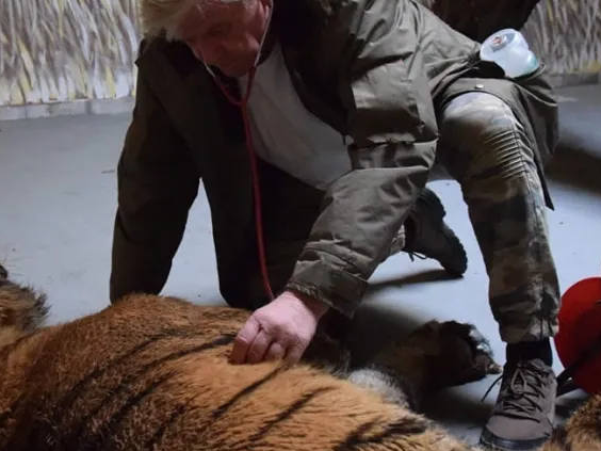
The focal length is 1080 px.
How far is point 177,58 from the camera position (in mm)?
2583

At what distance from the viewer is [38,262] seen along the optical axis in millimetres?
3665

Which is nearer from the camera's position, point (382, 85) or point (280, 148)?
point (382, 85)

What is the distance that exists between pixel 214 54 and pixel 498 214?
31.1 inches

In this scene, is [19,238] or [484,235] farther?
[19,238]

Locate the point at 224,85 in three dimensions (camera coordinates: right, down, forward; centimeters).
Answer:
(-18, -34, 259)

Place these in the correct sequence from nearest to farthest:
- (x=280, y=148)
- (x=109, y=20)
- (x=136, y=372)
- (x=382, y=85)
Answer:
(x=136, y=372), (x=382, y=85), (x=280, y=148), (x=109, y=20)

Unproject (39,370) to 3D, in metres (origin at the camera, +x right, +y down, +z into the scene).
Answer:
(-0.52, 0.29, 2.12)

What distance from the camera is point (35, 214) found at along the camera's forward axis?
13.8 feet

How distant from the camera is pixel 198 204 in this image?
173 inches

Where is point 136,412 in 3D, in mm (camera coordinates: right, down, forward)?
(-293, 334, 1928)

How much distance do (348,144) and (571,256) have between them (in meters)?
1.64

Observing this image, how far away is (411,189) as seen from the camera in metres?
2.37

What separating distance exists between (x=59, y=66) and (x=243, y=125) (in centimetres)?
360

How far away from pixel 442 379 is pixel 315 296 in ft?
2.35

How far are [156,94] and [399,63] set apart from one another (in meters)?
0.62

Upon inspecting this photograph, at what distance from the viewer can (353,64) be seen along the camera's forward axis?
245cm

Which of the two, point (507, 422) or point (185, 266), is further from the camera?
point (185, 266)

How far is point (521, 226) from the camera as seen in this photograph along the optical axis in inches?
102

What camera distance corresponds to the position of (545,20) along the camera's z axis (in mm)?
7043

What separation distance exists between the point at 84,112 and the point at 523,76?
3.74 meters

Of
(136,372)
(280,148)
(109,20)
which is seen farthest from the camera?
(109,20)

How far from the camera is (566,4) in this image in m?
7.08
